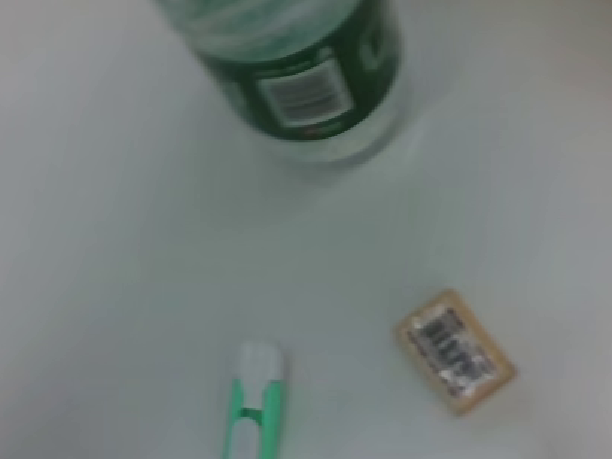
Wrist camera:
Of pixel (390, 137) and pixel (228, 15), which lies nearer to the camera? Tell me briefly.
Should be pixel (228, 15).
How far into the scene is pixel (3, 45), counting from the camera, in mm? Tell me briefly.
About 344 millimeters from the camera.
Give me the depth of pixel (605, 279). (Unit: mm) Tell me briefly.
268 millimeters, roughly.
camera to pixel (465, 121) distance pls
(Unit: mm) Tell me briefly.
Depth: 293 millimeters.
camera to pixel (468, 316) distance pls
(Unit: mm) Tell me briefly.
Maybe 263 millimeters.
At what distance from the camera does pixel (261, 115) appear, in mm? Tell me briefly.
About 258 millimeters.
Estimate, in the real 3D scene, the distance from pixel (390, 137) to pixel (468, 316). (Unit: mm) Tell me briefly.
Estimated: 68 millimeters.
